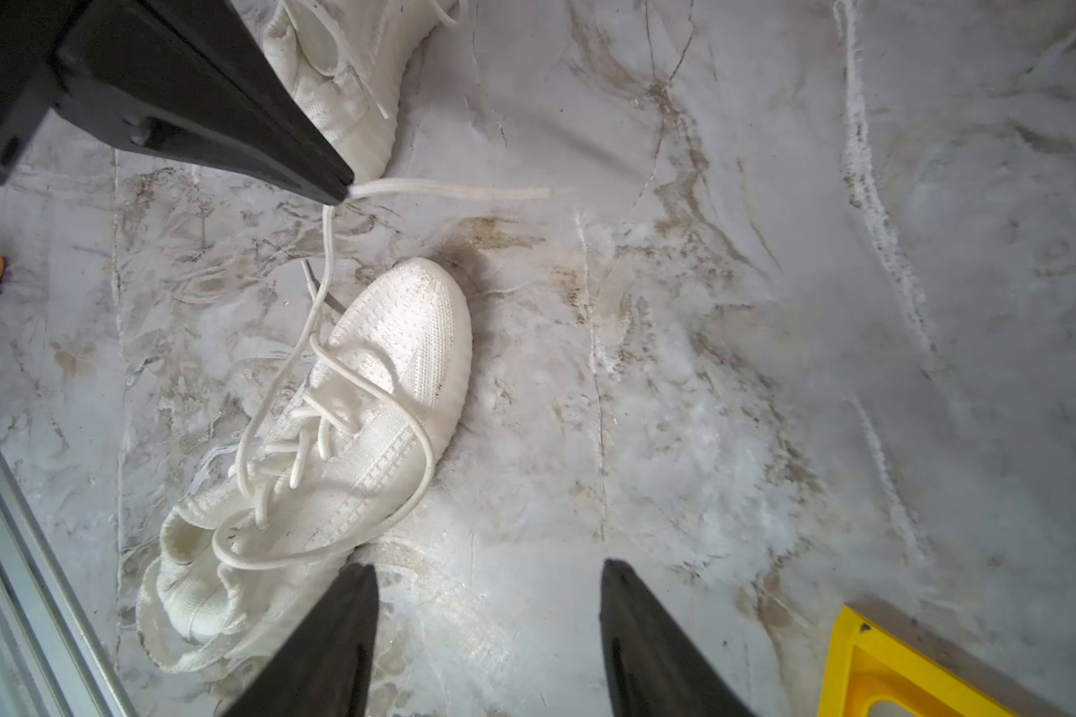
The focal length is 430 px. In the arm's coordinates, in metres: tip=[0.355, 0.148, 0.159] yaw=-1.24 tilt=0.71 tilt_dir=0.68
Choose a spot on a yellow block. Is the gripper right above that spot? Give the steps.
Yellow block: pixel (876, 669)
Going straight down, the gripper lands at: (565, 496)
Gap right in the picture: about 0.124 m
Gap up in the picture: about -0.054 m
Picture right, in the arm's axes = (cos(yaw), sin(yaw)) = (cos(-1.24), sin(-1.24)) = (0.325, -0.946)
Picture up, in the arm's axes = (-sin(yaw), cos(yaw)) = (0.946, 0.325)
Move = gap right * picture right + gap up * picture up = 0.124 * (0.325, -0.946) + (-0.054) * (0.946, 0.325) = (-0.011, -0.135) m
Goal = tip + move = (0.355, 0.148) + (-0.011, -0.135) = (0.344, 0.013) m
Length of the move = sqrt((-0.011)^2 + (-0.135)^2) = 0.135 m
Lined up (within 0.02 m)? 0.135 >= 0.02, so no
